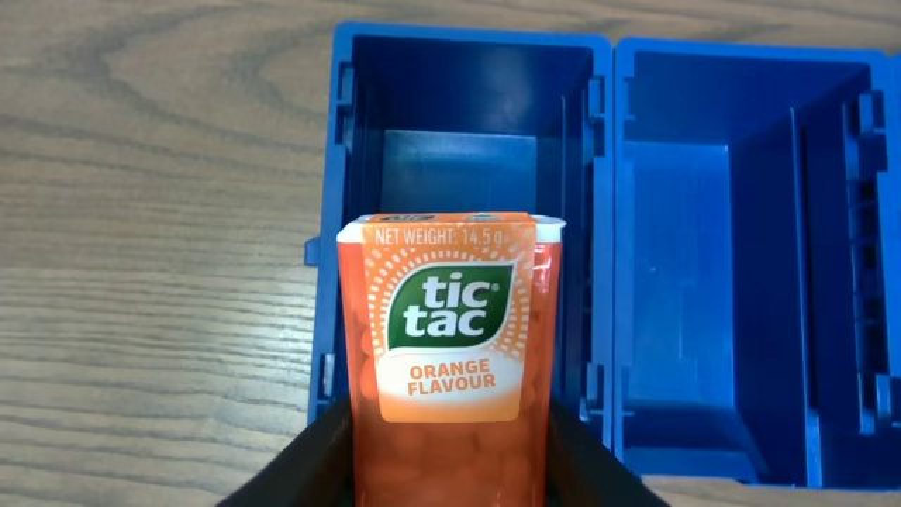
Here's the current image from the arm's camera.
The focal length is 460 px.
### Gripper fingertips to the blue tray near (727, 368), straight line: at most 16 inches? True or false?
True.

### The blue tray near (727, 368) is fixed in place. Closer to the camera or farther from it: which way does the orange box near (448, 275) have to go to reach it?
Farther.

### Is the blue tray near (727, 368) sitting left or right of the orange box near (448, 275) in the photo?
Right.

